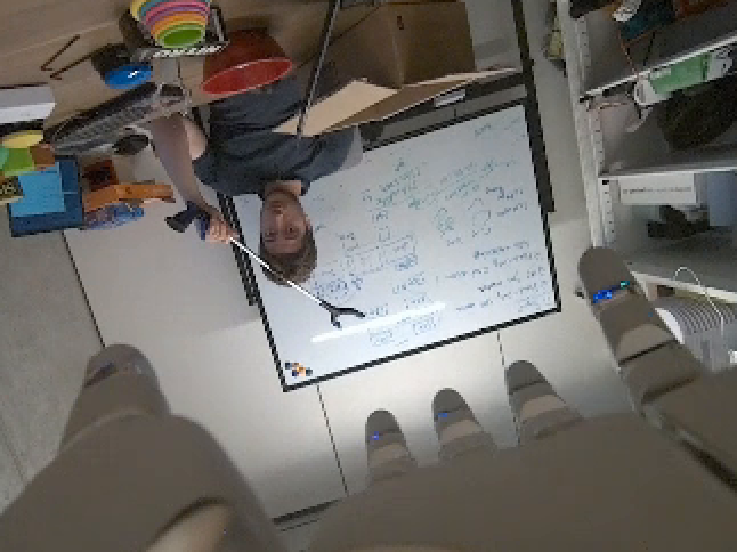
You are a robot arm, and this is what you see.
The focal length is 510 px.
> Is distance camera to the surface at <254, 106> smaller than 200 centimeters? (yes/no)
Yes
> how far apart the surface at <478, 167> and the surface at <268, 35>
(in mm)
1319 millimeters
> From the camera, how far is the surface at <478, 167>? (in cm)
202.9 centimeters
